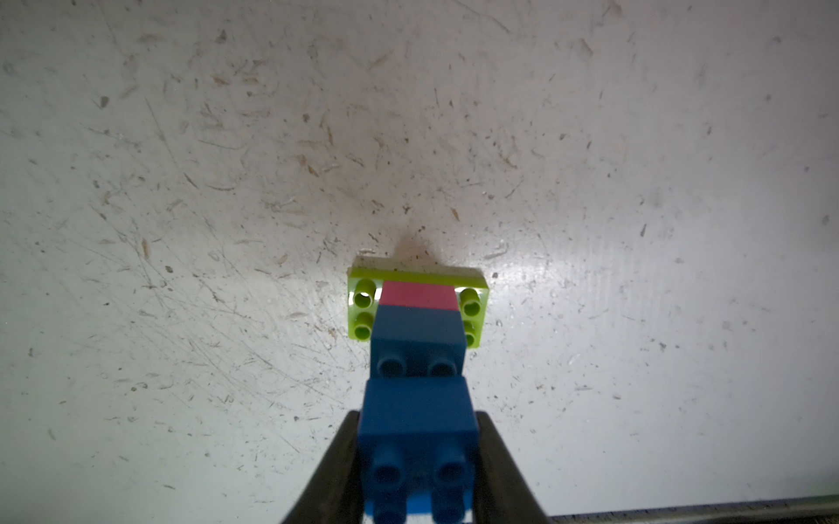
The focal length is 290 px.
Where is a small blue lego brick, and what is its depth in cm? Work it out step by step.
Pixel: (417, 424)
Edges: (358, 449), (477, 449)
Apparent size = 477 − 358 = 119 px
True size ≈ 3.0 cm
Distance from the camera = focal length × true size ÷ apparent size = 290 × 3.0 ÷ 119 = 7.3 cm
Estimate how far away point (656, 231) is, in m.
0.128
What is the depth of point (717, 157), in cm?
11.7
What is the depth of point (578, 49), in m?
0.104
